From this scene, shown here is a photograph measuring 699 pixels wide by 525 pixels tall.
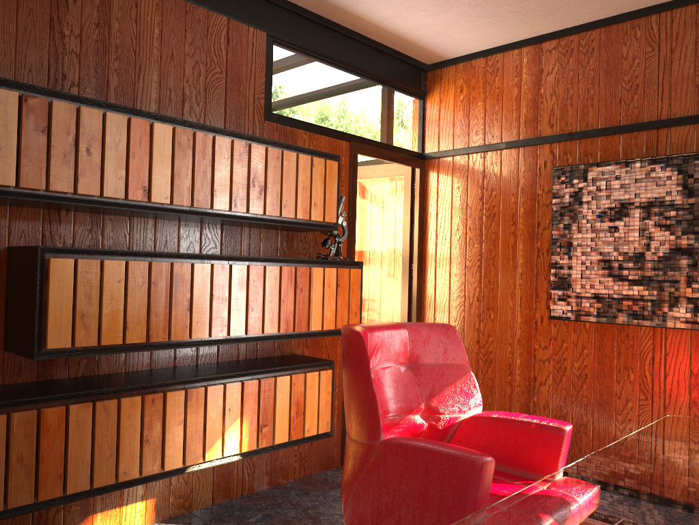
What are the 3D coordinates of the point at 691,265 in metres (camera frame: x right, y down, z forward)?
(1.66, 0.01, 2.95)

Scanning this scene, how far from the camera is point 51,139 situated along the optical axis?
207cm

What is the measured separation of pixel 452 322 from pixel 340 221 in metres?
1.18

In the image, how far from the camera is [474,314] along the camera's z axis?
12.6 ft

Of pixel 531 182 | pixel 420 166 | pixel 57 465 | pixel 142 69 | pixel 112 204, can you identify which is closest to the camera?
pixel 57 465

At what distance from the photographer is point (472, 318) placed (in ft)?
12.7

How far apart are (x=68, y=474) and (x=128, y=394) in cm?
34

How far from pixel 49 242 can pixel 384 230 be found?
2376 mm

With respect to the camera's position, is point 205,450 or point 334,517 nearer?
point 205,450

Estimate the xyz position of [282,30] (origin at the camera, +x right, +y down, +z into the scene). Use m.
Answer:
(-0.36, -1.23, 3.22)

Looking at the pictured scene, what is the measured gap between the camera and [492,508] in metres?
1.32

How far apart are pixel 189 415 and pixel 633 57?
2.87 metres

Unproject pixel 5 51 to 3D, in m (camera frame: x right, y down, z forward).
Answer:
(-1.28, -0.78, 2.25)

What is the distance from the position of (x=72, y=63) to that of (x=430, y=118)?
2.39 m

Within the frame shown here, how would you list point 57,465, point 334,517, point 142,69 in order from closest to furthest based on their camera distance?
point 57,465 → point 142,69 → point 334,517

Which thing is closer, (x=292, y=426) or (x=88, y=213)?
(x=88, y=213)

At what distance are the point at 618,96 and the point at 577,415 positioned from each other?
1.76 m

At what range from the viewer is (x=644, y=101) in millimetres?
3191

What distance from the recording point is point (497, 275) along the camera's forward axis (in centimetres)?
375

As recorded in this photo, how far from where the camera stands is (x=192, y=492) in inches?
112

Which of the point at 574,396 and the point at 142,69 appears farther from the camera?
the point at 574,396

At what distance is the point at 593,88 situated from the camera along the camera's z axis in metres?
3.38

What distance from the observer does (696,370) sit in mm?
2982
